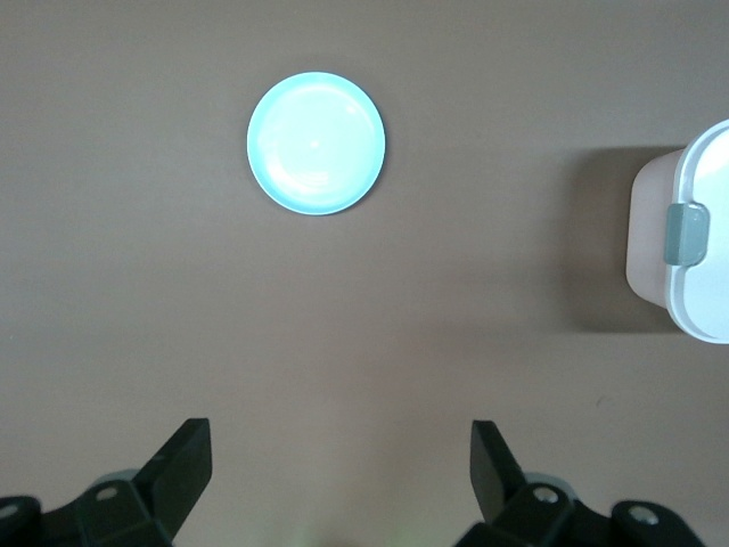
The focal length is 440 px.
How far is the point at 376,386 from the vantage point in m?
0.65

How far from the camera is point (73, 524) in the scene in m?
0.10

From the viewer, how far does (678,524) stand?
0.09m

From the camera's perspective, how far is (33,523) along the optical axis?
98 mm

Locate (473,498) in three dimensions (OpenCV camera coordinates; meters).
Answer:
(0.161, 0.336, 0.670)

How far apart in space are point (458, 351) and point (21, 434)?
2.236ft

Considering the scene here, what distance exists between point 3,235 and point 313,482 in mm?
583

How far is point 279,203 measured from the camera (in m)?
0.60

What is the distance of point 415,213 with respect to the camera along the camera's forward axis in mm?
614

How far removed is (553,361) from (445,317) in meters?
0.17

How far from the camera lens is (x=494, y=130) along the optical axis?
1.952 ft

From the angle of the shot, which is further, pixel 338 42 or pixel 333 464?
pixel 333 464

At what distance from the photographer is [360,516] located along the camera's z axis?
0.68 metres

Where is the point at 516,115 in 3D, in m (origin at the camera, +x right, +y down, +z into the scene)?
(0.200, -0.219, 0.592)

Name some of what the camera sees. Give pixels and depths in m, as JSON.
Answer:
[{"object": "light blue plate", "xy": [314, 143], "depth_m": 0.597}, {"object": "white lidded box", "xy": [702, 227], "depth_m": 0.454}]

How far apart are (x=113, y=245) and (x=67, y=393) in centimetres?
24.2

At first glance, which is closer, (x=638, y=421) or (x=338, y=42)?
(x=338, y=42)
